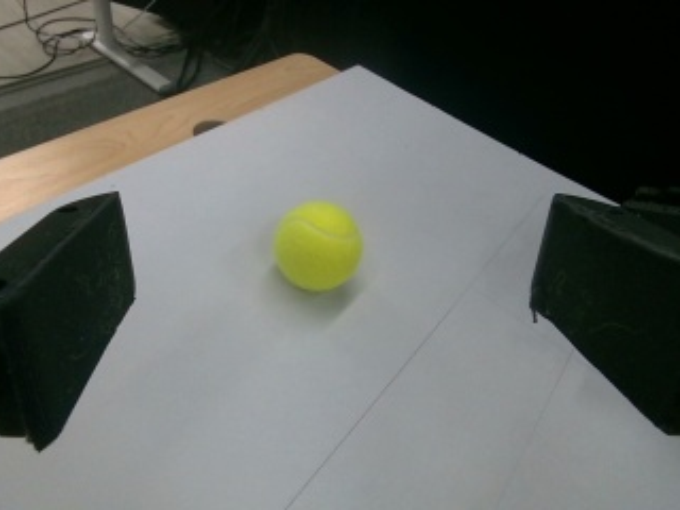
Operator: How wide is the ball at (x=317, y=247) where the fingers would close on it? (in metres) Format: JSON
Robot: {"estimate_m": 0.063}
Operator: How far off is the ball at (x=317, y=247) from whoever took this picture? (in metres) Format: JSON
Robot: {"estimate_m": 0.319}
